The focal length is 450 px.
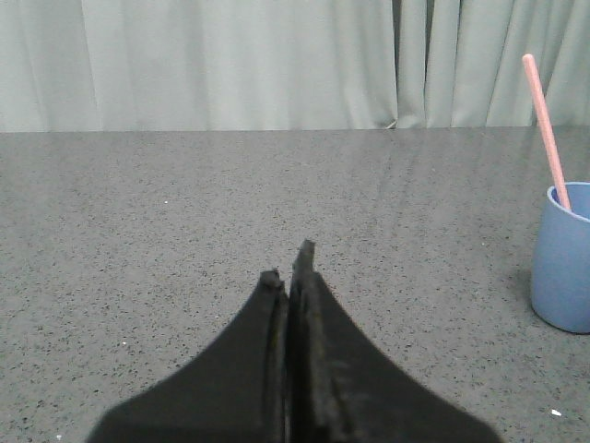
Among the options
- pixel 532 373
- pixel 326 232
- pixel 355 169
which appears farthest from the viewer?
pixel 355 169

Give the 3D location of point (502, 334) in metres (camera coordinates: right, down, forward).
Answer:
(0.166, 0.107, 0.364)

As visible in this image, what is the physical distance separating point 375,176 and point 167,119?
14.98 inches

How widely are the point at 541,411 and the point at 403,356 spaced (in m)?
0.094

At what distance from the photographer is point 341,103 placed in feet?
2.681

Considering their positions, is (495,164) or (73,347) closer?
(73,347)

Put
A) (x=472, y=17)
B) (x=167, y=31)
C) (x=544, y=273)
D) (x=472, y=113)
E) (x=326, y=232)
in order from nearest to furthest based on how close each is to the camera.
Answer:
(x=544, y=273), (x=326, y=232), (x=167, y=31), (x=472, y=17), (x=472, y=113)

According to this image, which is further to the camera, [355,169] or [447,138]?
[447,138]

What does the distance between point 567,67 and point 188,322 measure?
82.4 cm

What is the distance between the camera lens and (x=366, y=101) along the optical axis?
0.822 metres

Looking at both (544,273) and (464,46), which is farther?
(464,46)

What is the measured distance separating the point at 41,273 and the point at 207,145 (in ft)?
1.202

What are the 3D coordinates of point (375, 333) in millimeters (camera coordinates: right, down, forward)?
(64, 106, 362)

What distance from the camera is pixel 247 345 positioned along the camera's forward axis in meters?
0.080

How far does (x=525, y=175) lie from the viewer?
25.90 inches

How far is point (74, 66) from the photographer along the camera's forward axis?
0.729 m

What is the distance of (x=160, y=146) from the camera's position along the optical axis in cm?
72.9

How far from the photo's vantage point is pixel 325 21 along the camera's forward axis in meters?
0.744

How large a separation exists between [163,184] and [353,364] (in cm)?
56.2

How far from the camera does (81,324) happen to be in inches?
14.35

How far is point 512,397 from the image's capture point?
1.022ft

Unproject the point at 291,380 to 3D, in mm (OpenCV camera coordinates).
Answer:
(-1, 38, 96)

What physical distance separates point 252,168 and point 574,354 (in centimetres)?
44.9
